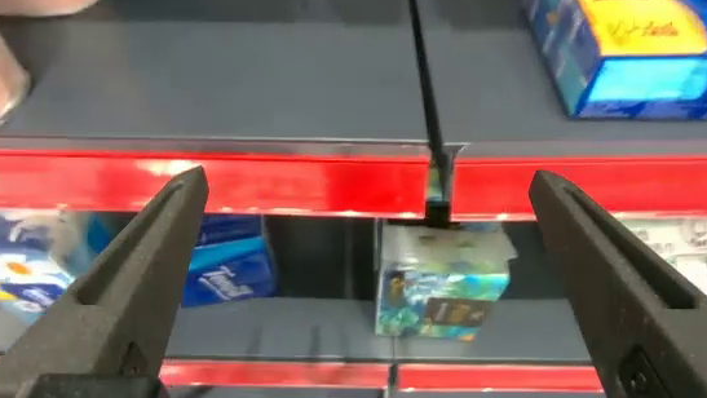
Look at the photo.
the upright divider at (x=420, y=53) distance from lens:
12.8 in
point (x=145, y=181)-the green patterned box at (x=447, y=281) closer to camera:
point (x=145, y=181)
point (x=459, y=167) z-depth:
10.0 in
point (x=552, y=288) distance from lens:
25.6 in
